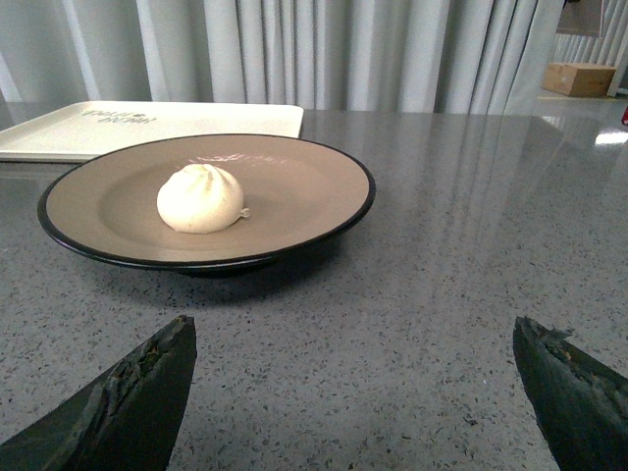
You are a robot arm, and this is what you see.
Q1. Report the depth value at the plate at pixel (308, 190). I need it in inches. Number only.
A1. 12.3

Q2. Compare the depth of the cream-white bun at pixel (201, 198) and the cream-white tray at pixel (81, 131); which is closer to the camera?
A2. cream-white bun

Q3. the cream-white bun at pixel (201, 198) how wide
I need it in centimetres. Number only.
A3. 5.5

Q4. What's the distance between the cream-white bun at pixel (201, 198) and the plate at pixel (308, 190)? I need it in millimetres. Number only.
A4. 94

